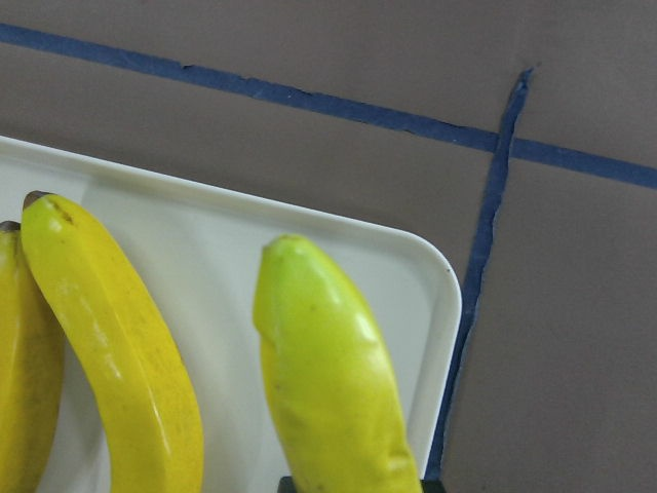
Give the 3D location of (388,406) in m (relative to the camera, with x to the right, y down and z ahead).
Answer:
(0.019, 0.049, 0.149)

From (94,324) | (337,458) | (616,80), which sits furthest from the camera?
(616,80)

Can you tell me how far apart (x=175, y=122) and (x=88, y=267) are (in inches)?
3.32

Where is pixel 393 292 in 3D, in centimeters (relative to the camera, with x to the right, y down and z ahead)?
(2.9, 1.9, 21.1)

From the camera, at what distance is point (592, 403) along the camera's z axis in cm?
20.7

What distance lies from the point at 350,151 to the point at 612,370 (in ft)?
0.490

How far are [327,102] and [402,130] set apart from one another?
0.121ft

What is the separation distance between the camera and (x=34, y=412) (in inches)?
7.45

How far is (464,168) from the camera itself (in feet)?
0.700

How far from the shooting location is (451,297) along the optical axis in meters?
0.209

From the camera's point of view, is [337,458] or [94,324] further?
[94,324]

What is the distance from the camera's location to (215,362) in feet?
0.715

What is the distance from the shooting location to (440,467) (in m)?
0.211

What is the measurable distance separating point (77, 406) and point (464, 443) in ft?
0.578

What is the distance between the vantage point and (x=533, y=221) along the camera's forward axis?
211 mm

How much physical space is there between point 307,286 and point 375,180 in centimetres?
7.9

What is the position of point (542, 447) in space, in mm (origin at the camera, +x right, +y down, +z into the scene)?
(93, 87, 208)

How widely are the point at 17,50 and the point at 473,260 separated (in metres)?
0.240

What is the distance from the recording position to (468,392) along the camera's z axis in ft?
0.691

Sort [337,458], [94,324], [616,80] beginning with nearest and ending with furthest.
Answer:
[337,458] → [94,324] → [616,80]

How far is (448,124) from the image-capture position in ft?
0.703

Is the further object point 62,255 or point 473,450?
point 473,450

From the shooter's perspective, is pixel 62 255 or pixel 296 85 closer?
pixel 62 255
